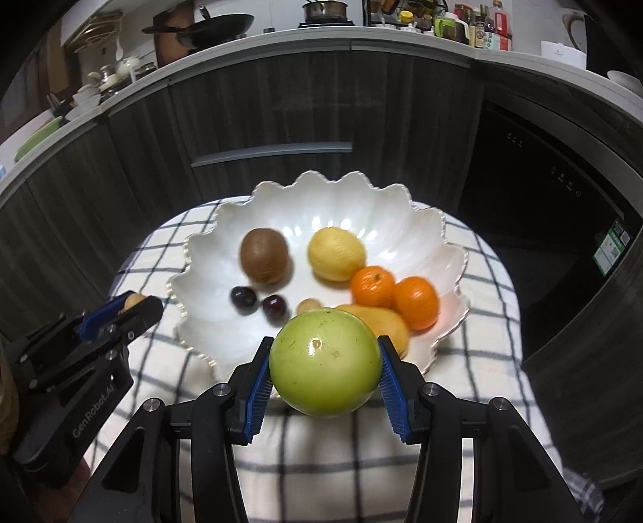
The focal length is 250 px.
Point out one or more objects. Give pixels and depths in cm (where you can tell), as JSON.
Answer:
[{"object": "kiwi", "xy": [264, 254], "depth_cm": 24.4}, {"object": "built-in appliance", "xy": [543, 193]}, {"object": "white scalloped bowl", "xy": [224, 256], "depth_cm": 27.6}, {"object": "lemon", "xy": [337, 252], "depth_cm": 23.6}, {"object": "green apple", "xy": [325, 365], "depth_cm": 8.2}, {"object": "checked cloth", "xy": [481, 290], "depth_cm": 25.9}]

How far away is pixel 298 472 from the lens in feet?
0.508

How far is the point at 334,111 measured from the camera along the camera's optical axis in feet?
2.035

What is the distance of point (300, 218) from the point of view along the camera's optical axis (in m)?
0.321

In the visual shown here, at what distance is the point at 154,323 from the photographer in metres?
0.136

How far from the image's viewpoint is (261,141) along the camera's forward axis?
0.706 metres

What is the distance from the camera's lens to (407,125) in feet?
2.062

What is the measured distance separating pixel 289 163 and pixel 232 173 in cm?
21.4

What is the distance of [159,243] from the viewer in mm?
351

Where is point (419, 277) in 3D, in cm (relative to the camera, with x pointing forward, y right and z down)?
(19.7, 7.8, 0.0)

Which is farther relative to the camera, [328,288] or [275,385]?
[328,288]

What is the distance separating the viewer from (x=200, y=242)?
0.254 m

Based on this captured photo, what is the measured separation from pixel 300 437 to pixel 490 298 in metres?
0.254

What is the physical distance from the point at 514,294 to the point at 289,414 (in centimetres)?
29.7

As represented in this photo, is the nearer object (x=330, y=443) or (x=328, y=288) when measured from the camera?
(x=330, y=443)

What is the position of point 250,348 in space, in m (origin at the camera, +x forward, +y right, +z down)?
(0.223, -0.071, 0.068)

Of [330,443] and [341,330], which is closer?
[341,330]

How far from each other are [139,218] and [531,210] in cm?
144.0
